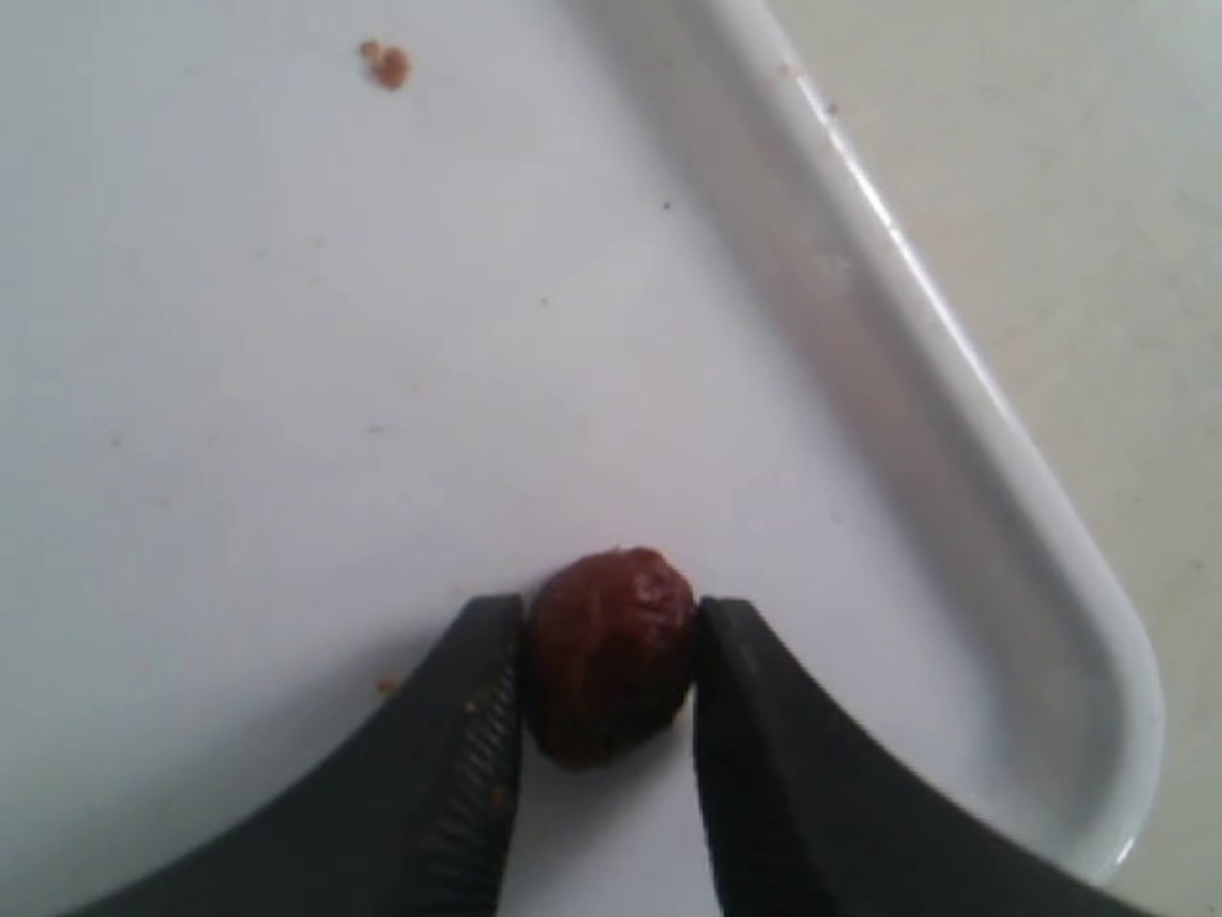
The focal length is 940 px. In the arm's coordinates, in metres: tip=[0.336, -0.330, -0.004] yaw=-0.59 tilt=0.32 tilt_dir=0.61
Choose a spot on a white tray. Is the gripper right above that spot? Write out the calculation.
White tray: at (358, 354)
Going straight down, the gripper lands at: (621, 665)
Gap right in the image: about -0.034 m
Gap up in the image: about 0.040 m
Image right, in the arm's axes = (cos(yaw), sin(yaw)) = (cos(-0.59), sin(-0.59)) = (0.831, -0.556)
Image up, in the arm's axes = (-sin(yaw), cos(yaw)) = (0.556, 0.831)
Move = gap right * image right + gap up * image up = -0.034 * (0.831, -0.556) + 0.040 * (0.556, 0.831) = (-0.006, 0.052) m
Target = tip + move = (0.336, -0.330) + (-0.006, 0.052) = (0.330, -0.278) m
Distance to move = sqrt((-0.006)^2 + 0.052^2) = 0.052 m
Lined up (within 0.02 m)? 0.052 >= 0.02, so no
